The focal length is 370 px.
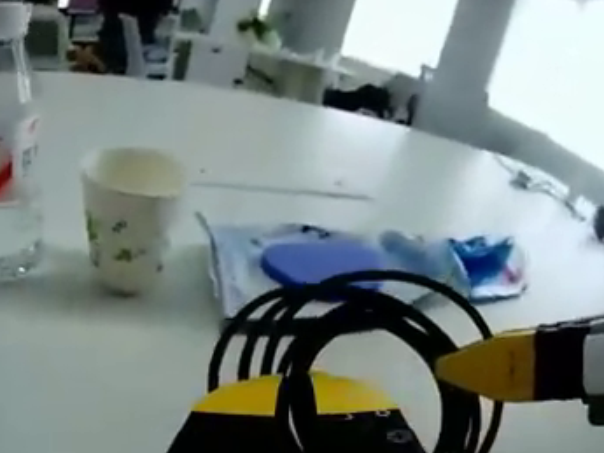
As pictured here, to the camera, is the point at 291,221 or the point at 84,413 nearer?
the point at 84,413

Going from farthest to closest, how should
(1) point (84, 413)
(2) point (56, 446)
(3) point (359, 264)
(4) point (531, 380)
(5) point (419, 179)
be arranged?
(5) point (419, 179) > (3) point (359, 264) > (1) point (84, 413) > (2) point (56, 446) > (4) point (531, 380)

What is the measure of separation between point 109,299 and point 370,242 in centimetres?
25.3

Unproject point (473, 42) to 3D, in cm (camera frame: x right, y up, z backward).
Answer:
(141.1, 147.4, -253.0)

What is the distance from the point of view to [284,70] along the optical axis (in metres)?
3.684

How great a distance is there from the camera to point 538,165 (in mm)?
2122

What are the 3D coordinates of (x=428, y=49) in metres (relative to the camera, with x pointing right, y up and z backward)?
(1.192, 1.634, -3.056)

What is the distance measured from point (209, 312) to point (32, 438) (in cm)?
14.3

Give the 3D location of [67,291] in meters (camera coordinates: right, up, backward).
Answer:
(-0.155, -0.044, -0.210)

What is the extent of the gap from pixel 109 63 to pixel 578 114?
307.4 centimetres

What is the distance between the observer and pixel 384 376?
0.232 meters

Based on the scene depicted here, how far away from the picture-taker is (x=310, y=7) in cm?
480.6

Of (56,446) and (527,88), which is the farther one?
(527,88)

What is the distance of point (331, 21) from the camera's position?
14.432 feet

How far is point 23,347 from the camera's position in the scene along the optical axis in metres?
0.161

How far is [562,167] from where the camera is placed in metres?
1.951

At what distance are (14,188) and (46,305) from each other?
77 millimetres

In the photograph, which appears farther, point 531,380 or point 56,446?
point 56,446

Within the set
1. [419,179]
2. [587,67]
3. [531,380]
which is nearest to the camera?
[531,380]

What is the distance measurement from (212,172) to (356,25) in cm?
429.2

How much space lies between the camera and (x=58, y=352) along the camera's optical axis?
0.557ft

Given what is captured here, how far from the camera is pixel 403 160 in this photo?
75.9 centimetres

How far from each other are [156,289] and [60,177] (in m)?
0.195
